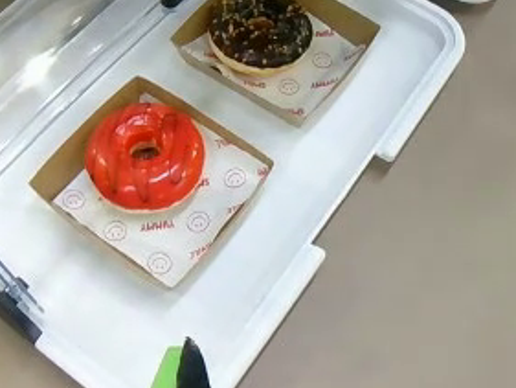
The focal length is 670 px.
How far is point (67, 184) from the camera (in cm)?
49.6
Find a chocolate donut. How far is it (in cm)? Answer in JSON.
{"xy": [259, 30], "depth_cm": 57.6}
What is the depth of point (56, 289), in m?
0.458
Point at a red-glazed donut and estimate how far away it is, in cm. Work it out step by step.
Location: (144, 153)
Edges: (87, 157), (204, 157)
Span in the image = 204 - 87 = 117 px
True span ≈ 9.0 cm
Depth = focal length * true span / span in the image = 670 * 9.0 / 117 = 51.5 cm
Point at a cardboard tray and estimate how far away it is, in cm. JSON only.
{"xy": [360, 30], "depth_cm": 60.6}
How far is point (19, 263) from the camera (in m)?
0.461
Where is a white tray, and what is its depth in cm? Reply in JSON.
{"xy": [112, 322], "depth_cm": 45.2}
